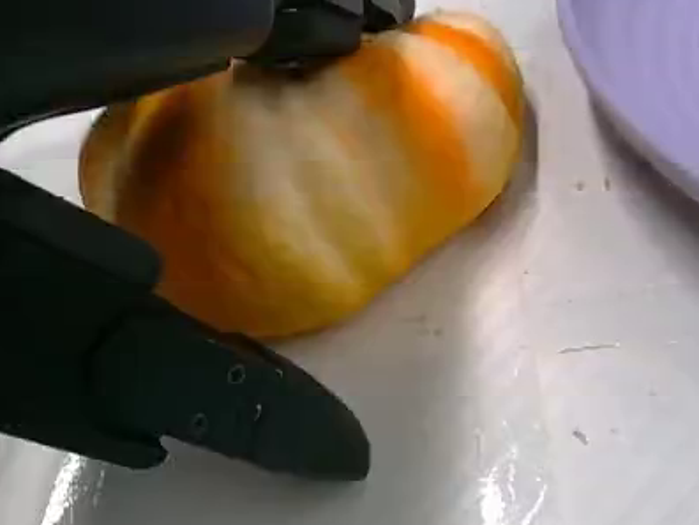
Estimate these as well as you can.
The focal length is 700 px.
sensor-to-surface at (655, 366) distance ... 5.1 in
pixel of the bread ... (311, 182)
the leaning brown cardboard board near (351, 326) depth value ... Leaning brown cardboard board not found
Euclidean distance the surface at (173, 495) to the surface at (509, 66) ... 4.6 in
